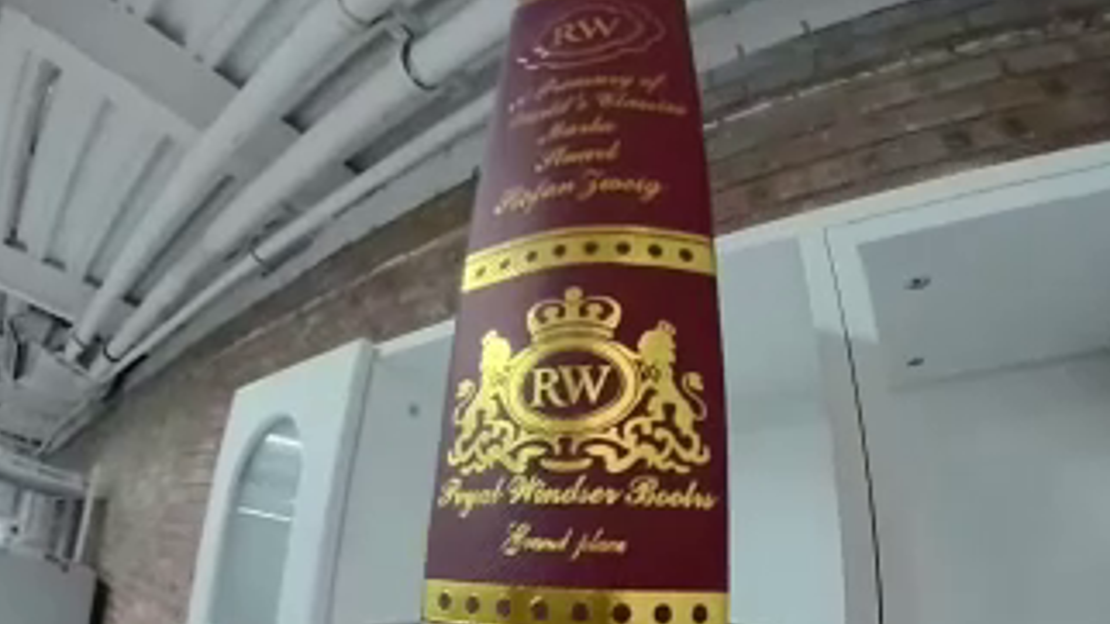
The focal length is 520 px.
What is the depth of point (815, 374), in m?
0.46
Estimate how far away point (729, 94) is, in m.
0.80
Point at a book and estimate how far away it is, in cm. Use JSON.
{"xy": [573, 556], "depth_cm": 7.3}
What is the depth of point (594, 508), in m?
0.07
